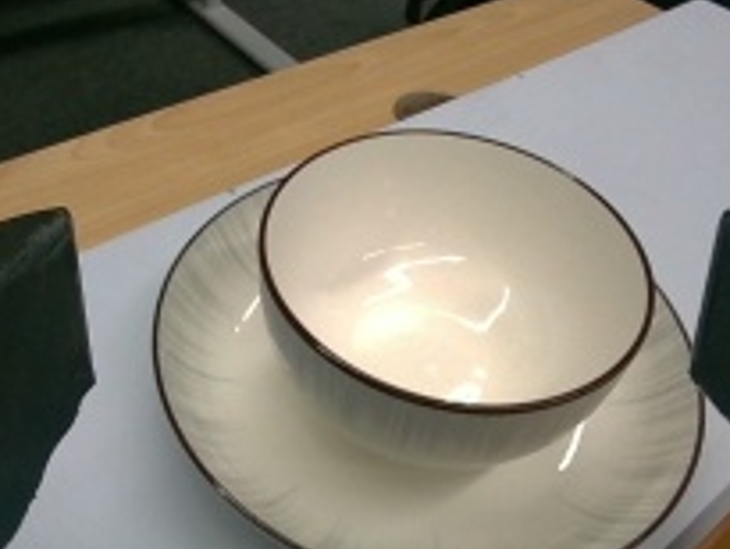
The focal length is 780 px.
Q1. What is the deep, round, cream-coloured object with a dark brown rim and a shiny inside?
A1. A bowl

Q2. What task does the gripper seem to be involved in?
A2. Placing or picking up dishware

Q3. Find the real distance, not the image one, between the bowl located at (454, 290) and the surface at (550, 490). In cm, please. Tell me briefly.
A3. Somewhere around 9 cm.

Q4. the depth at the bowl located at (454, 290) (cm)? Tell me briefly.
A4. I'd say 30 cm.

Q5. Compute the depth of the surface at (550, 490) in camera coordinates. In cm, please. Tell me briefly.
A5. It's roughly 25 cm from the lens.

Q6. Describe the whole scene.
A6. A cream bowl with a dark brown rim sits on a matching plate or shallow dish, which rests on a white sheet over a light wooden table. Dark gripper fingers show at the left and right edges. A dark floor and part of a metal leg are visible in the background.

